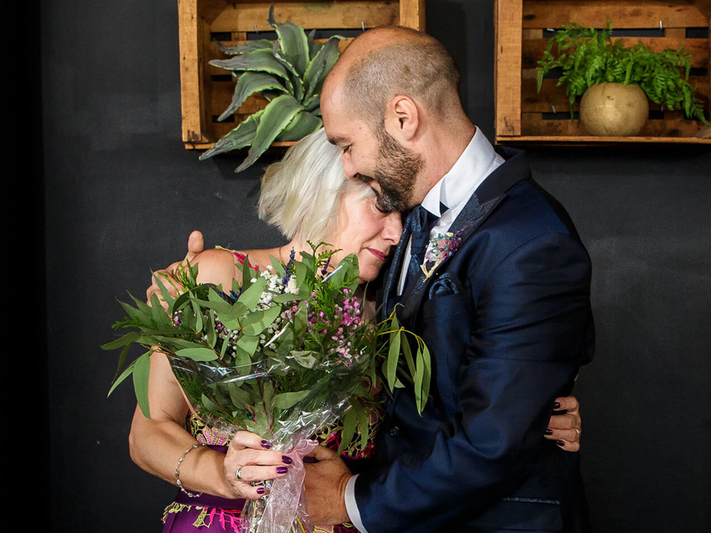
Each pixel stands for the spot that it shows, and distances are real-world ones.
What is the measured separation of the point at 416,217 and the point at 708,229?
113 centimetres

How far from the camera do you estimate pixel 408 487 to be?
1.56 meters

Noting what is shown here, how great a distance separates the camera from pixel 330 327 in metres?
1.43

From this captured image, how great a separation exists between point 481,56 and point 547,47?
7.7 inches

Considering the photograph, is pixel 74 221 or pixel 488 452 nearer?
pixel 488 452

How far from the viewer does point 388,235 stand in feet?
6.45

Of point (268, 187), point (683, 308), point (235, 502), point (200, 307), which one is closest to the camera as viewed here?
point (200, 307)

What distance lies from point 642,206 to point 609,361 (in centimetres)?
44

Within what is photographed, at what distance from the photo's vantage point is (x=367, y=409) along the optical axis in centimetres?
170

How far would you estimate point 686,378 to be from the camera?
103 inches

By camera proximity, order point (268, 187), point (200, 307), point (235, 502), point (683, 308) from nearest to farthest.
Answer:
point (200, 307)
point (235, 502)
point (268, 187)
point (683, 308)

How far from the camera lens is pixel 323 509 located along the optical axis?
165 centimetres

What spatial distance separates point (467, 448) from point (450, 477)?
0.06 meters

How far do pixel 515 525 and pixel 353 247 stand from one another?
641mm

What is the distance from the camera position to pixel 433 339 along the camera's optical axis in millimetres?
1672

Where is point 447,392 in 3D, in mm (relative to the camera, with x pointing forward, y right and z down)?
(1657, 158, 217)

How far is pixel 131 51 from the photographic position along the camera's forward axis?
9.41 ft

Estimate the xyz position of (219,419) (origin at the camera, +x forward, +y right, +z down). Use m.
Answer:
(1.57, -0.21, 0.24)

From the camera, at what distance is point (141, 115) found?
287 centimetres

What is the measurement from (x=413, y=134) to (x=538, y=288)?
429 mm

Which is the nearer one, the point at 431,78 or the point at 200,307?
the point at 200,307

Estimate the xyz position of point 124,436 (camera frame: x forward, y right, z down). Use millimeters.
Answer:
(2867, -645, 484)

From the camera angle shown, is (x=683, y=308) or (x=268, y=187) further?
(x=683, y=308)
